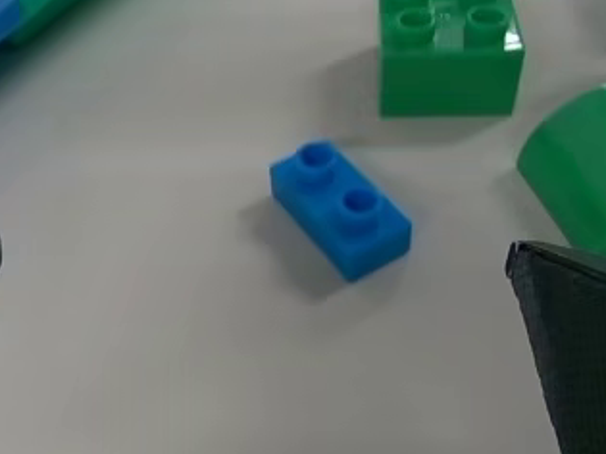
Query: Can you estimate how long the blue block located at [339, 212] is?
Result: about 3.0 cm
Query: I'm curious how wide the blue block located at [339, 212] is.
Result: about 1.7 cm
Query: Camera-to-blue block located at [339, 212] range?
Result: about 15.2 cm
